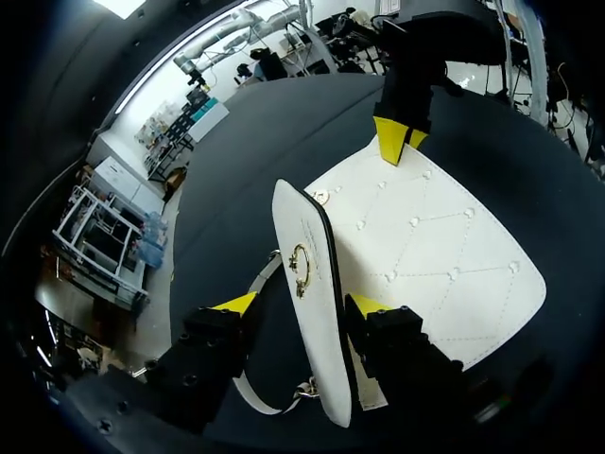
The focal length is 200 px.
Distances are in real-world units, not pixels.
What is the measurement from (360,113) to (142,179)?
5093 mm

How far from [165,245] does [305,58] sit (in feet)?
17.91

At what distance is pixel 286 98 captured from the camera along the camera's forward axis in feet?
2.00

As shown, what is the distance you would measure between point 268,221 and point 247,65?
5.35 m

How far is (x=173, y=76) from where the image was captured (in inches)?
118.24

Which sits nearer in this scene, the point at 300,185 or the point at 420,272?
the point at 420,272

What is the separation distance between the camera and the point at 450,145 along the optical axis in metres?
0.19

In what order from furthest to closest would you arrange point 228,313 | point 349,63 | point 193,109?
point 193,109 > point 349,63 > point 228,313

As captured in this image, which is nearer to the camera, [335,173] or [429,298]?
[429,298]

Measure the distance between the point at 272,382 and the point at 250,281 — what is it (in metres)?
0.13

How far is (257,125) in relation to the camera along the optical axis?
58.5 cm

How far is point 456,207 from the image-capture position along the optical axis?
0.351ft

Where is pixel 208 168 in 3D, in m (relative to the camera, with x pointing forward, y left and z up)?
(0.613, 0.320, 0.193)

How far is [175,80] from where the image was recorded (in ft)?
10.19

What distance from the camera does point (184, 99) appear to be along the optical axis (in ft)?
11.57

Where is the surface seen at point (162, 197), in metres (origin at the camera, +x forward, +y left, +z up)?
(4.009, 3.433, 0.689)

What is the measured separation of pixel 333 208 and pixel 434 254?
0.297 feet

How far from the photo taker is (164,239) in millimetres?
2776

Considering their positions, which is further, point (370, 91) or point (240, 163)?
point (240, 163)

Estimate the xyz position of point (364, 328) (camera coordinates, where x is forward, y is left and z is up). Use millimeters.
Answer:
(76, -27, -45)

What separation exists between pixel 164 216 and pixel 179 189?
74.2 centimetres

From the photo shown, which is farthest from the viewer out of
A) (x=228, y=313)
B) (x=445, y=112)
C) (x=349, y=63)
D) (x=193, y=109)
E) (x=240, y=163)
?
(x=193, y=109)

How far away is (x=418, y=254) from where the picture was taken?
0.11 metres
